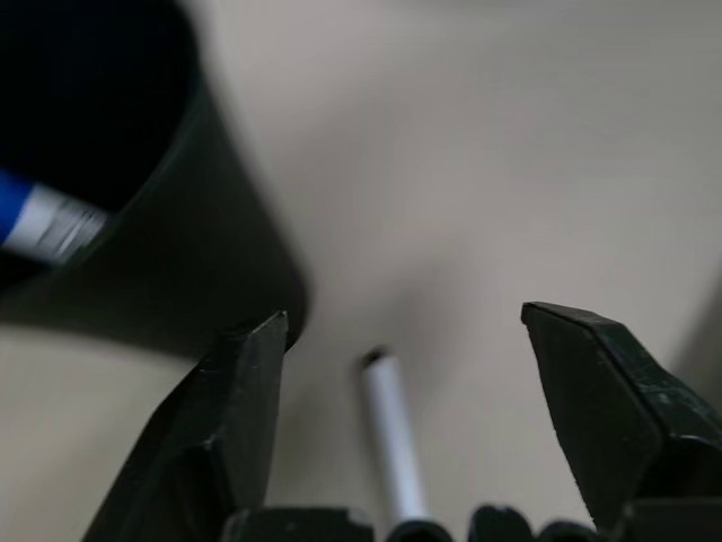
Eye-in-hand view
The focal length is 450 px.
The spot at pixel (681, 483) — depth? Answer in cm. 6.1 centimeters from the camera.
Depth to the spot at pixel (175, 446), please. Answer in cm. It's roughly 6.0 centimeters from the lens.
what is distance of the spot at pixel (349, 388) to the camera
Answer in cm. Depth: 15.7 centimeters.
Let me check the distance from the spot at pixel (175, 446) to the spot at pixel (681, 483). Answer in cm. Approximately 7.0 centimeters.
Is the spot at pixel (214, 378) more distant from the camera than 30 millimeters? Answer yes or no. Yes
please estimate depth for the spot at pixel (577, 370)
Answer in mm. Approximately 81 millimeters.
